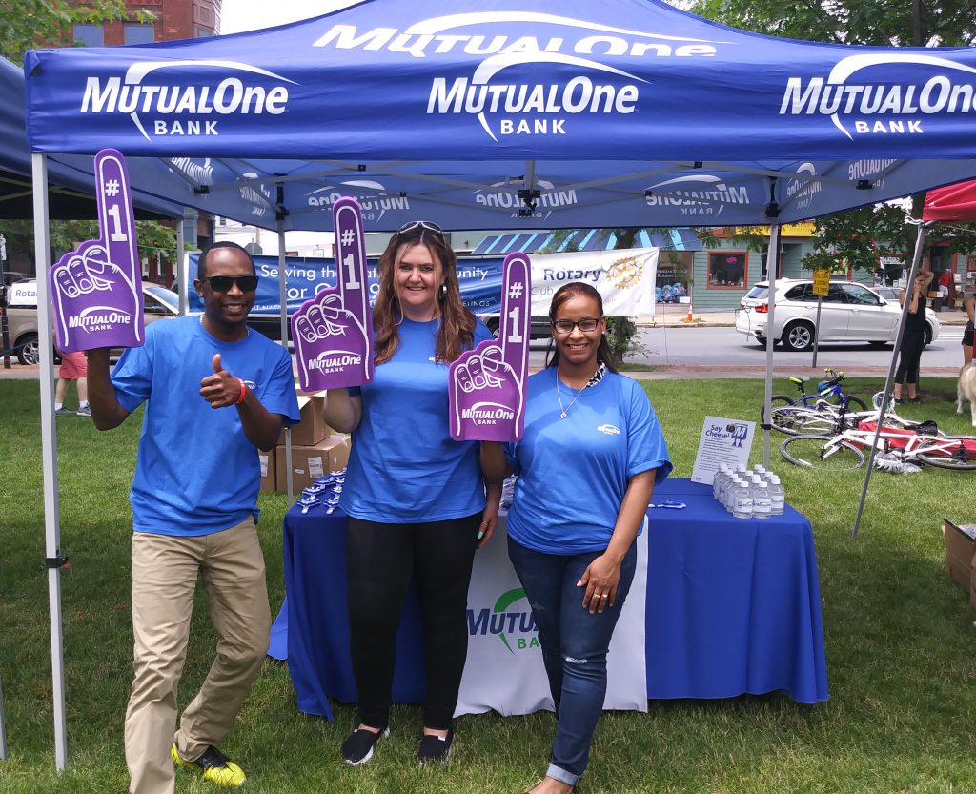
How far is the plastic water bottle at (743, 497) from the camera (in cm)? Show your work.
Edges: (744, 480), (741, 518)
True size ≈ 14.5 cm
Apparent size = √((744 - 741)² + (518 - 480)²) = 38 px
Focal length ≈ 800 px
Distance = focal length · true size / apparent size = 800 · 14.5 / 38 = 305.3 cm
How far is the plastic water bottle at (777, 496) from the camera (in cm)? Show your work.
Edges: (775, 474), (779, 515)
True size ≈ 16.0 cm
Apparent size = √((779 - 775)² + (515 - 474)²) = 41 px
Distance = focal length · true size / apparent size = 800 · 16.0 / 41 = 312.2 cm
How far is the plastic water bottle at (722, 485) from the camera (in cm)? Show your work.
Edges: (727, 463), (720, 503)
True size ≈ 17.2 cm
Apparent size = √((727 - 720)² + (503 - 463)²) = 41 px
Distance = focal length · true size / apparent size = 800 · 17.2 / 41 = 335.6 cm
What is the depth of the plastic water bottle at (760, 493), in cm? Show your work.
Edges: (757, 475), (763, 517)
True size ≈ 16.6 cm
Apparent size = √((763 - 757)² + (517 - 475)²) = 42 px
Distance = focal length · true size / apparent size = 800 · 16.6 / 42 = 316.2 cm
